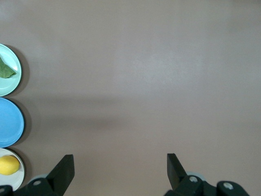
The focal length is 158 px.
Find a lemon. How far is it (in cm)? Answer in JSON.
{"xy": [8, 165], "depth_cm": 59.0}
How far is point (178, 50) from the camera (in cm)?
59.0
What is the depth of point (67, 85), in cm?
60.4
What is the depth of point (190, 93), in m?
0.607
